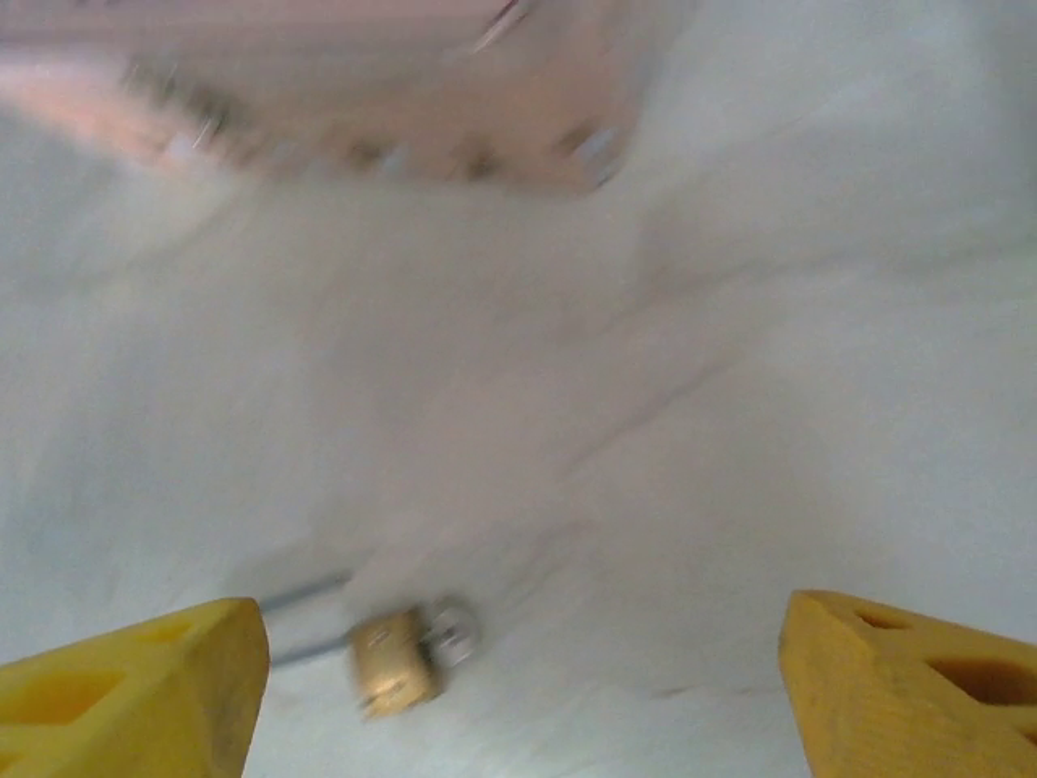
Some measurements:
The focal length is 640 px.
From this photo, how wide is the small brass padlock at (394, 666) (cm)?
Close to 2.5 centimetres.
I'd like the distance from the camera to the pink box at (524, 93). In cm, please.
It's roughly 15.7 centimetres from the lens.
